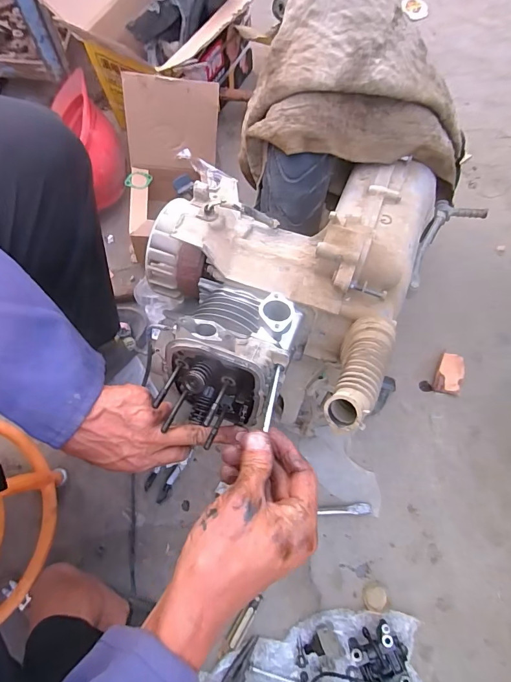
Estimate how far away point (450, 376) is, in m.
0.695
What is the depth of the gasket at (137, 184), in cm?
70.7
